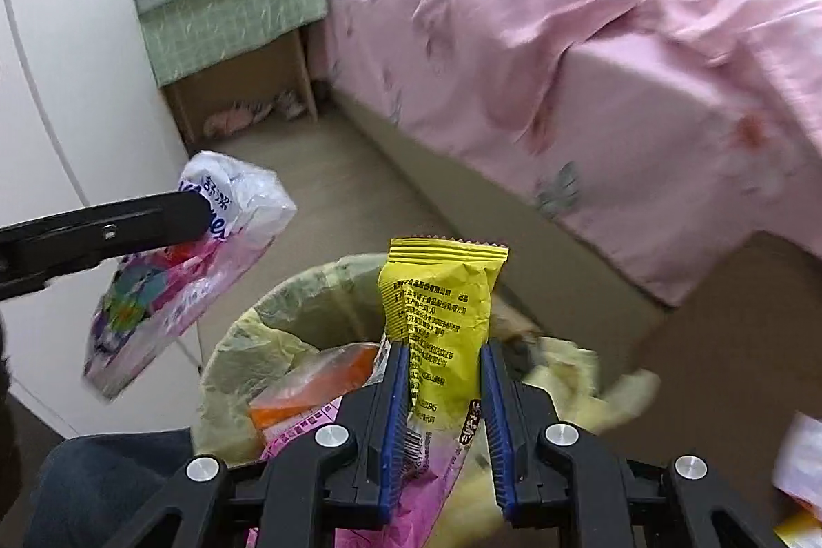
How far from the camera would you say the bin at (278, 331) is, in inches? About 11.0in
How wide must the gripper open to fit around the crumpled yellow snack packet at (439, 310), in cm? About 3.0cm
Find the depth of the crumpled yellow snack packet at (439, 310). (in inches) About 4.9in
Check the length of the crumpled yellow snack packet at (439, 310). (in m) About 0.056m
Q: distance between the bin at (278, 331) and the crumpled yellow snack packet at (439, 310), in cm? About 19.6cm
